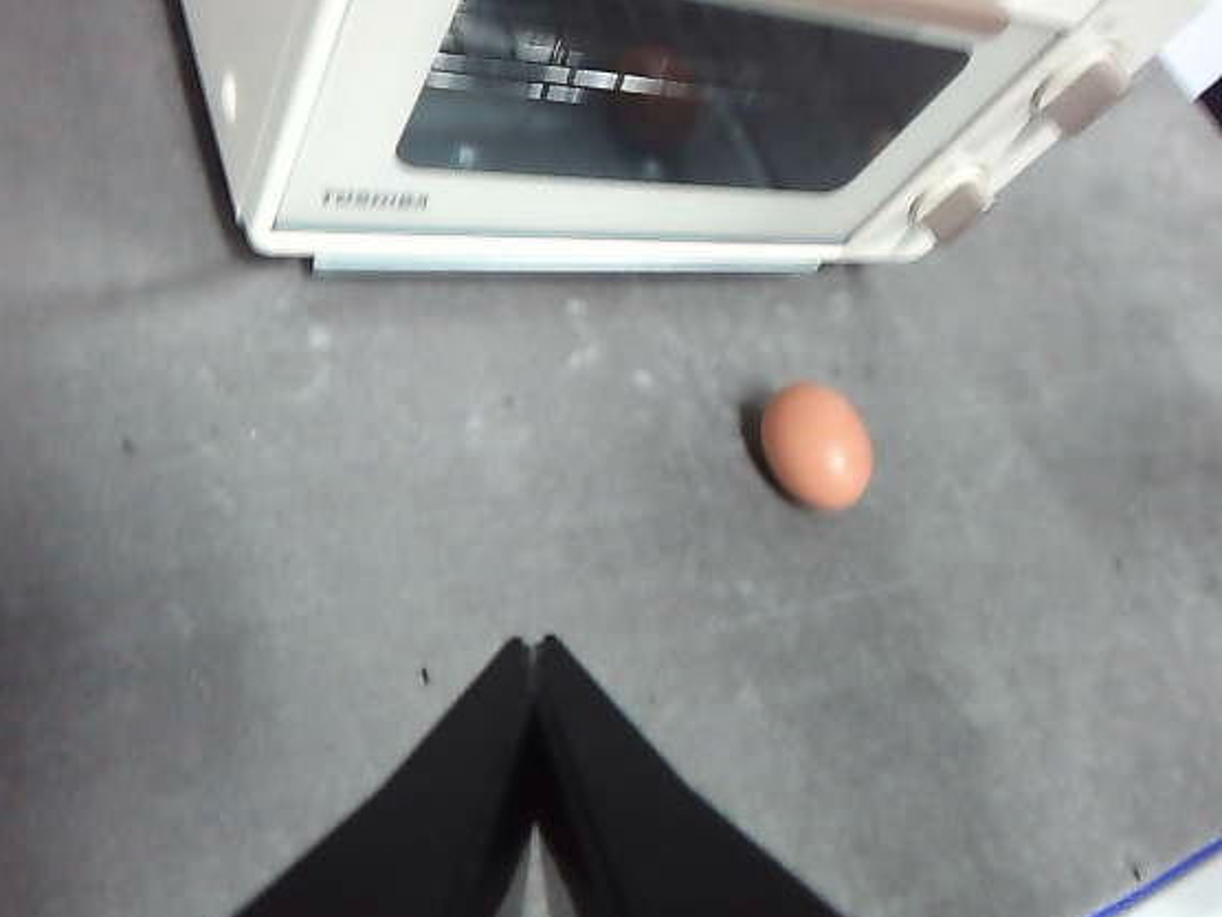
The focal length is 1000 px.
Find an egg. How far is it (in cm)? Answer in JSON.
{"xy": [814, 438], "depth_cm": 43.1}
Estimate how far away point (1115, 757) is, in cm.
45.4
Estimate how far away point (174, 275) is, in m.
0.371
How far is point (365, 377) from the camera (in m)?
0.385
